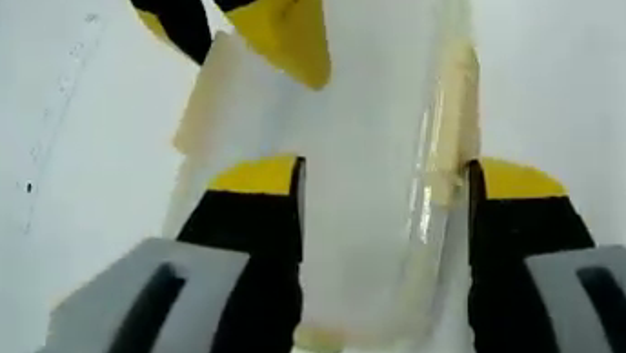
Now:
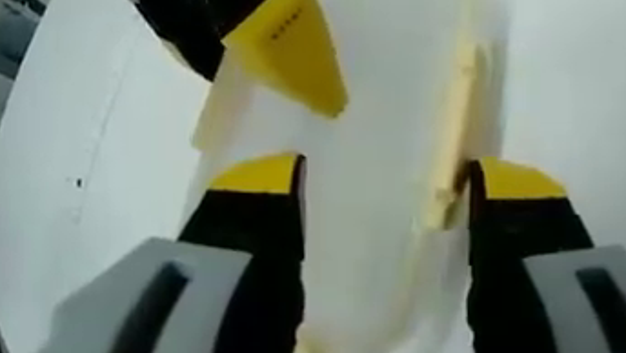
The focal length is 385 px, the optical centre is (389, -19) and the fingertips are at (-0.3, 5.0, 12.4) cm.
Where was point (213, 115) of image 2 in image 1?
[198, 114]
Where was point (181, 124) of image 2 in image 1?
[146, 129]
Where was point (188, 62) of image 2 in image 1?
[179, 48]
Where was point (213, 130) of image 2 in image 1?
[198, 130]
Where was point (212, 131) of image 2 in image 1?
[196, 132]
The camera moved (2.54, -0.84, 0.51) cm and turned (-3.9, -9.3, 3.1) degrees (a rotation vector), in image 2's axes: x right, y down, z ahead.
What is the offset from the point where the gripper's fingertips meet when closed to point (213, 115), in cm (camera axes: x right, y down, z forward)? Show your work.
Match in image 1: (198, 114)
Lens distortion: noticeable, but triangulation still works here
Without the rotation = (198, 114) rotated by (3.9, 9.3, -3.1) degrees = (280, 86)
Disparity in x = 280 - 213 = 67 px
Pixels from centre = 280 - 389 = -109 px
Depth = (focal length * move right - pixels from centre * move ahead) / disparity = (385 * 2.54 - (-109) * 0.51) / 67 = (977.9 - (-55.59)) / 67 = 1033.49 / 67 = 15.4 cm
Right of the camera: about -8.0 cm
Down from the camera: about 6.1 cm
Offset = (right, down, depth) - fingertips = (-8.0, 6.1, 15.4) - (-0.3, 5.0, 12.4) = (-7.7, 1.1, 3.0) cm
Would closing now pinch that exact spot? no
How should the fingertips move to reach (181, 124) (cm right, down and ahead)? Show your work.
Match in image 1: (146, 129)
Lens distortion: too large to triangulate
Estimated depth: about 25.4 cm
Right of the camera: about -16.3 cm
Down from the camera: about 11.2 cm
Offset = (right, down, depth) - fingertips = (-16.3, 11.2, 25.4) - (-0.3, 5.0, 12.4) = (-16.0, 6.2, 13.0) cm
Would closing now pinch that exact spot? no
